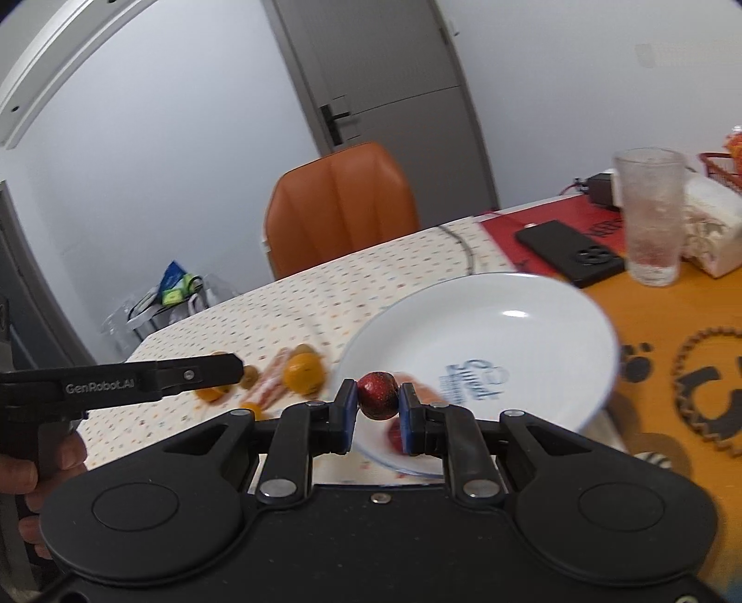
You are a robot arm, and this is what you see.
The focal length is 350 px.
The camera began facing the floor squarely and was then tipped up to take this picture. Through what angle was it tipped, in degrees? 63
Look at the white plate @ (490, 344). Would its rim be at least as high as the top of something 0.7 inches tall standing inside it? Yes.
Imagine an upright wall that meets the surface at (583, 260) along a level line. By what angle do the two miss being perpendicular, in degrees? 2
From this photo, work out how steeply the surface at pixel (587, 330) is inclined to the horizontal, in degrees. 40
